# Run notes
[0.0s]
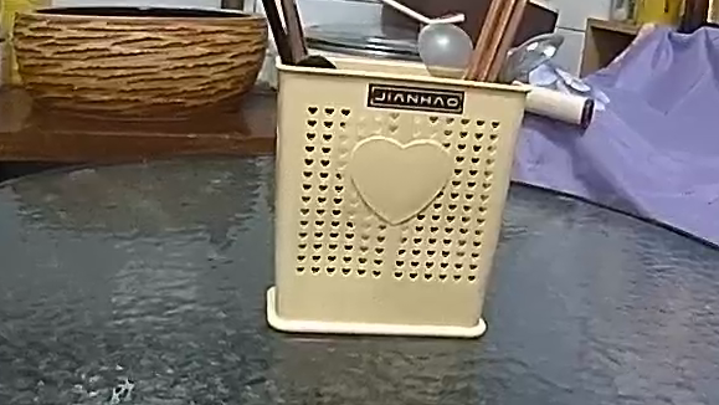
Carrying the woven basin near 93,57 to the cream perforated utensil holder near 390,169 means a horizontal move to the right in the frame.
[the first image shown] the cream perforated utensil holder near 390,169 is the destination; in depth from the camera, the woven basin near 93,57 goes closer
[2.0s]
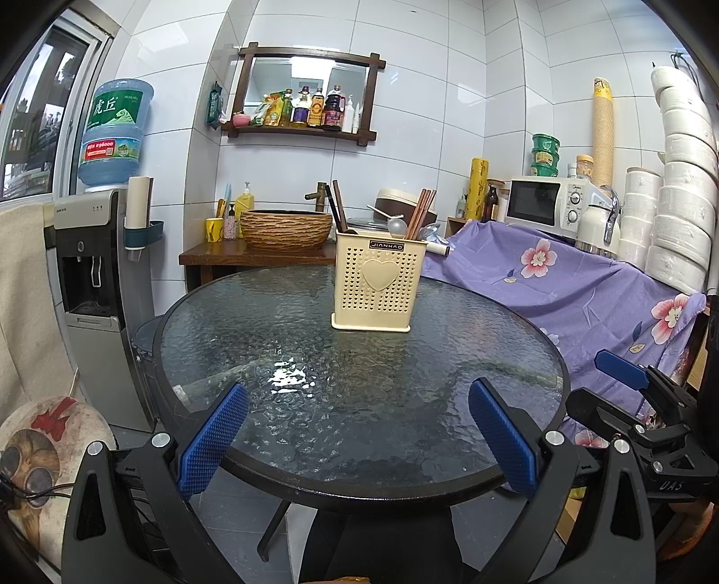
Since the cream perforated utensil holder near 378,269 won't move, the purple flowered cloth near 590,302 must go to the left in the image to meet it.
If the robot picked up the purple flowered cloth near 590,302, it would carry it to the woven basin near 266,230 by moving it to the left in the frame.
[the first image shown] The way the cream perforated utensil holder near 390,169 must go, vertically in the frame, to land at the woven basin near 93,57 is up.
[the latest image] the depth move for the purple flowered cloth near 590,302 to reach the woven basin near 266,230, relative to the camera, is farther
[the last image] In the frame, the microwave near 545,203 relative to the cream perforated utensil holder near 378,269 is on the right.
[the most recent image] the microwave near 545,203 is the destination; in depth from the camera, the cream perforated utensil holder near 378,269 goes farther
